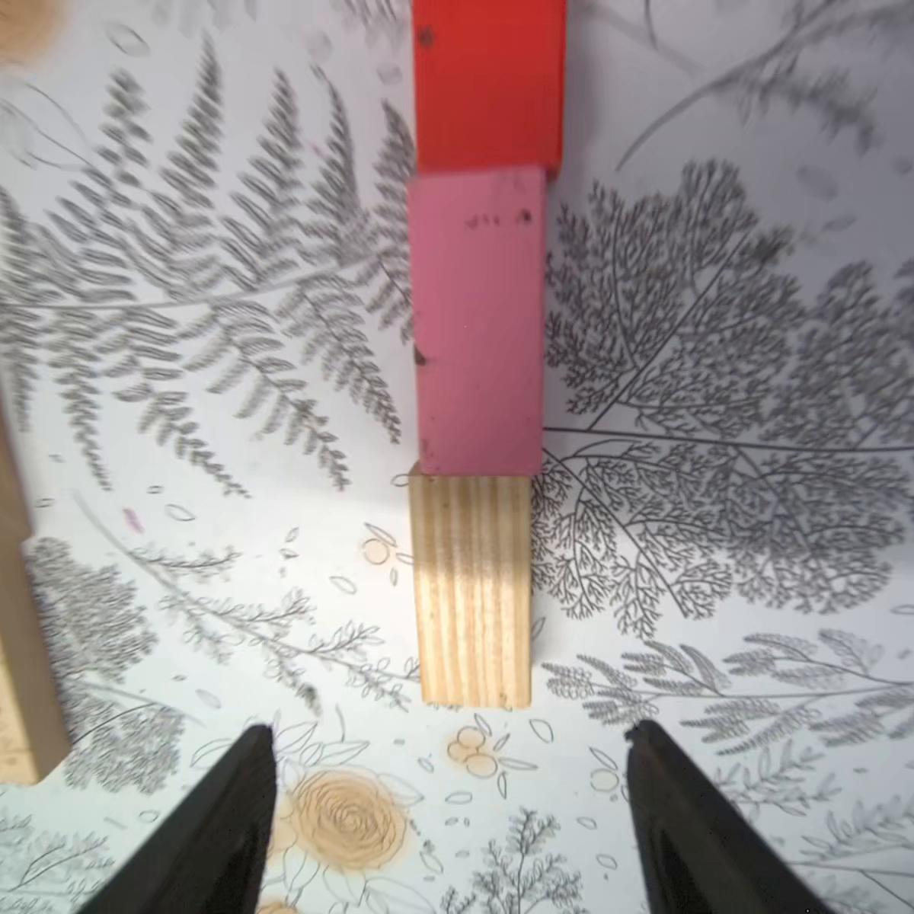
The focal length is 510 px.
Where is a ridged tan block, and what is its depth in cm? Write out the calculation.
Location: (471, 512)
Opposite edges: (468, 477), (471, 706)
Size in pixels = sqrt((471 - 468)^2 + (706 - 477)^2) = 229 px
Physical size ≈ 5.9 cm
Distance from the camera = focal length * physical size / size in pixels = 510 * 5.9 / 229 = 13.1 cm
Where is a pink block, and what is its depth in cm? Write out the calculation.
Location: (476, 214)
Opposite edges: (414, 322), (543, 319)
Size in pixels = sqrt((543 - 414)^2 + (322 - 319)^2) = 129 px
Physical size ≈ 2.8 cm
Distance from the camera = focal length * physical size / size in pixels = 510 * 2.8 / 129 = 11.1 cm
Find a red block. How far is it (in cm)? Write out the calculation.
Location: (487, 46)
Opposite edges: (415, 89), (563, 89)
Size in pixels = 563 - 415 = 148 px
Physical size ≈ 2.9 cm
Distance from the camera = focal length * physical size / size in pixels = 510 * 2.9 / 148 = 10.0 cm
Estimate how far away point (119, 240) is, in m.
0.132
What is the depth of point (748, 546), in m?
0.132
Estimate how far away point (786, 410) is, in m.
0.123
